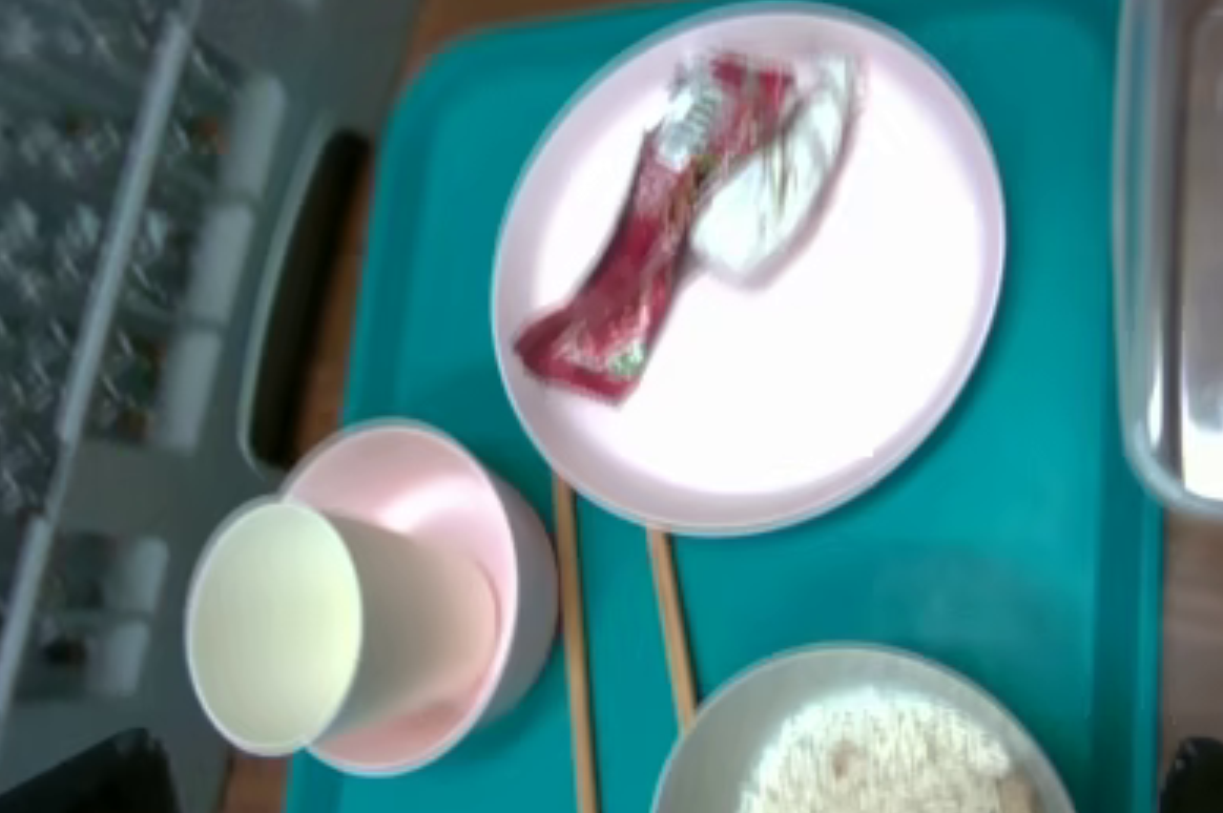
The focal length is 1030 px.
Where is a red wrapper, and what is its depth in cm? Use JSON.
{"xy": [584, 345], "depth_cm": 37.1}
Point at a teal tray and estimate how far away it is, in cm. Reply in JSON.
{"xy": [981, 565], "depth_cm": 31.6}
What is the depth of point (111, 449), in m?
0.371
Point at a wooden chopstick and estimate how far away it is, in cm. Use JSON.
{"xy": [562, 493], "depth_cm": 38.1}
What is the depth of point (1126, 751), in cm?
28.5
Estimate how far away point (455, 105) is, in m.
0.440
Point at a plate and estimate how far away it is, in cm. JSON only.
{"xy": [808, 370], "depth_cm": 34.6}
